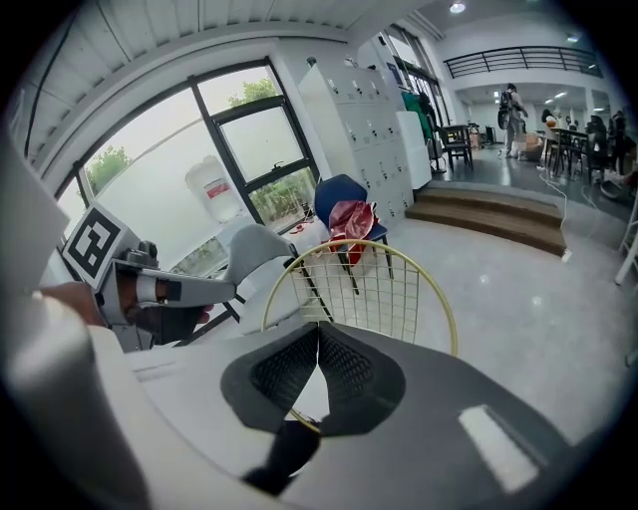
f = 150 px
* **range to pixel (202, 219) (meters):** 1.39
* **sensor-to-pixel (324, 176) distance (meters):** 1.73
* **pixel (388, 222) distance from lens (meters):** 1.64
* **depth at pixel (248, 283) (meters):** 1.11
